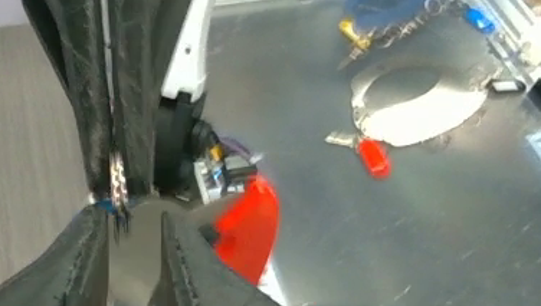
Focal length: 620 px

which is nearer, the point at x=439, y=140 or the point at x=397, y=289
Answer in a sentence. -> The point at x=397, y=289 is the nearer one.
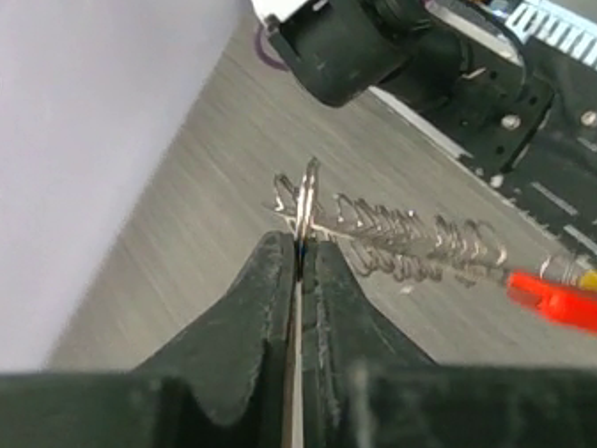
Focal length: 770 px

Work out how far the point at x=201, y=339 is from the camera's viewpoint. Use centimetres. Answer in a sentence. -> I'd say 9.6 centimetres.
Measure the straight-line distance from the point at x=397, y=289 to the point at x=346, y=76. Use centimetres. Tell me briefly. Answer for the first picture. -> Around 27.6 centimetres, point to point.
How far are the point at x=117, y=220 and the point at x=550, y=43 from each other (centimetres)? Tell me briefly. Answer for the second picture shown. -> 52.1 centimetres
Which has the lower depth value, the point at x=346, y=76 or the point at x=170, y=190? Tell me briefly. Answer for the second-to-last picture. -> Should be the point at x=170, y=190.
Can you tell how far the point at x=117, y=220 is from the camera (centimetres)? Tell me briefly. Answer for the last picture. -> 85.7 centimetres, roughly.
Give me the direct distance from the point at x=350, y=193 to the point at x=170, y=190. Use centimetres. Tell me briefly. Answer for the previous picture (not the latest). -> 19.5 centimetres or so.
